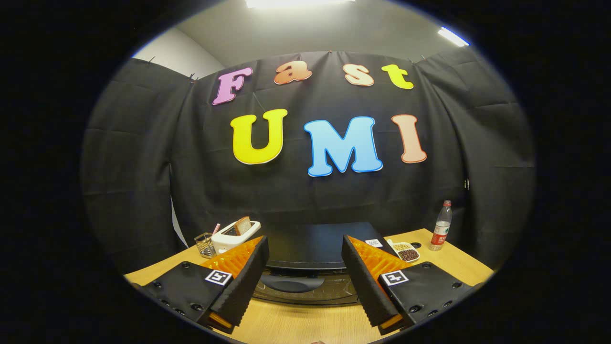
The estimated depth of the surface at <348, 205> from the camera is 27 inches.
distance from the surface at <288, 190> to the surface at <247, 129> is roughly 17 inches
The camera sees the surface at <288, 190> at a depth of 28 inches.
The surface at <203, 201> sits 30 inches from the camera.
The picture puts the surface at <247, 129> at a depth of 30 inches.
The segment joining the surface at <269, 205> and the surface at <203, 201> has a length of 17 inches.
The camera depth at the surface at <428, 142> is 26 inches.
Seen from the camera, the surface at <269, 205> lies at a depth of 28 inches.
